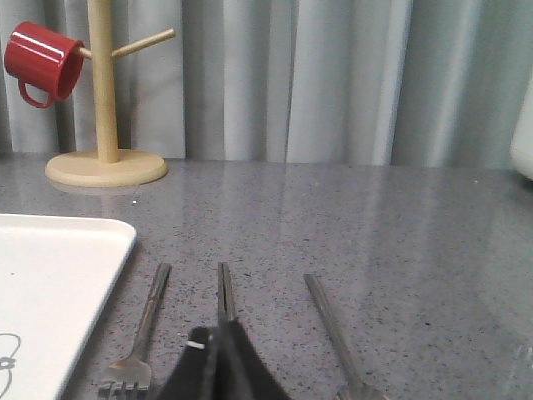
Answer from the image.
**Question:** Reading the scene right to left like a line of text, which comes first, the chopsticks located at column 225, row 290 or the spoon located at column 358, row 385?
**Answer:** the spoon

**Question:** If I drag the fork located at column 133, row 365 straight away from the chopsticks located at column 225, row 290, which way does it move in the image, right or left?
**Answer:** left

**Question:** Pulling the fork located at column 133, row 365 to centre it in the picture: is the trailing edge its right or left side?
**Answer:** left

